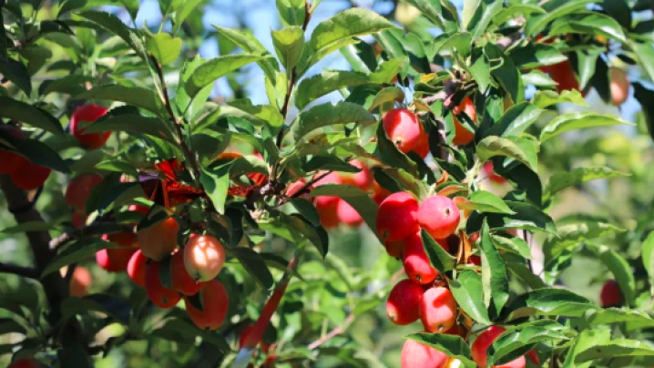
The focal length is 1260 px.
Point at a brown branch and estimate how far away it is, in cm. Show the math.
Position in the image: (176, 121)
Edge pixels: (151, 55), (198, 179)
Apparent span = √((198 - 151)² + (179 - 55)²) = 133 px
Physical span ≈ 9.2 cm
Distance from the camera = focal length × physical span / apparent span = 1260 × 9.2 / 133 = 87.2 cm
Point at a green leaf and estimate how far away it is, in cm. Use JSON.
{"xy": [620, 351], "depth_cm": 90.3}
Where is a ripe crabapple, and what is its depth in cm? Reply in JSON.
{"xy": [484, 357], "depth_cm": 85.1}
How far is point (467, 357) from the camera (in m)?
0.849
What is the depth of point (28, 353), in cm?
105.5
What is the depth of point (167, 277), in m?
0.923
